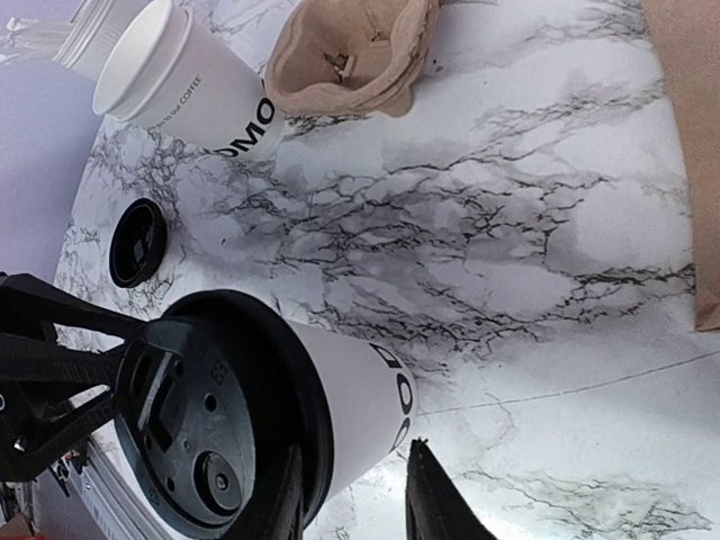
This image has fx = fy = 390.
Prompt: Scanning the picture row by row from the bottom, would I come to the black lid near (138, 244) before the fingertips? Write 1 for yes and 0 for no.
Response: 0

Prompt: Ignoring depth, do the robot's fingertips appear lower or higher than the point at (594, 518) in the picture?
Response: higher

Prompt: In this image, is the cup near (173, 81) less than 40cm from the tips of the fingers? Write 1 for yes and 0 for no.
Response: 1

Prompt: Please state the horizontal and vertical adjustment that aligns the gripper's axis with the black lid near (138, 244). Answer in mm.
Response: 214mm to the left / 47mm down

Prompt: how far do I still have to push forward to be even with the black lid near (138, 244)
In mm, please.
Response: 267mm

